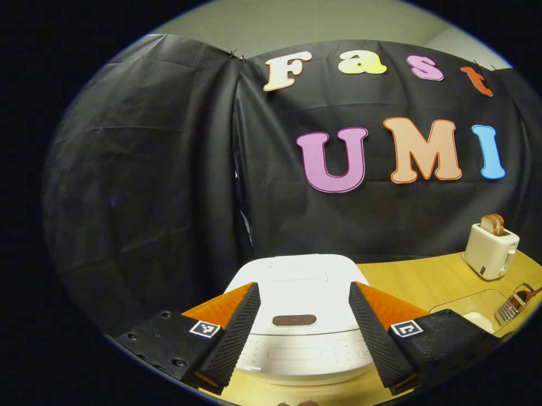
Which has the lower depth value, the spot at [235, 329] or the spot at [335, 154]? The spot at [235, 329], by the look of it.
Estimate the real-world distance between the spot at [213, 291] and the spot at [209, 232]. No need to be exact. 26 cm
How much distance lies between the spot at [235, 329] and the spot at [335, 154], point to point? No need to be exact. Roughly 68 cm.
